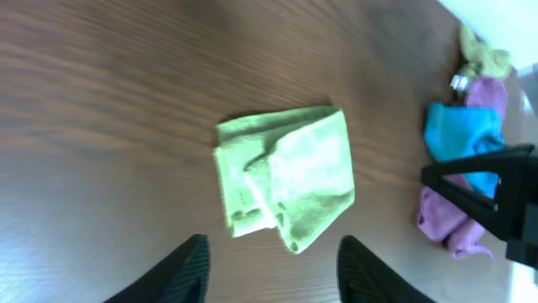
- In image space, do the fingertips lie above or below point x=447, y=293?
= Above.
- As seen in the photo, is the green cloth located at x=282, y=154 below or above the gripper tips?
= Above.
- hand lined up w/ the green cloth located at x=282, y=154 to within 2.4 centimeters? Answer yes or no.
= No.
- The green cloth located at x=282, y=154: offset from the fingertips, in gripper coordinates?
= 1.2 centimeters right; 4.9 centimeters down; 17.0 centimeters forward.
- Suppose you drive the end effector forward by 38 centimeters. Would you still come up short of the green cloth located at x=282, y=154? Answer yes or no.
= No.
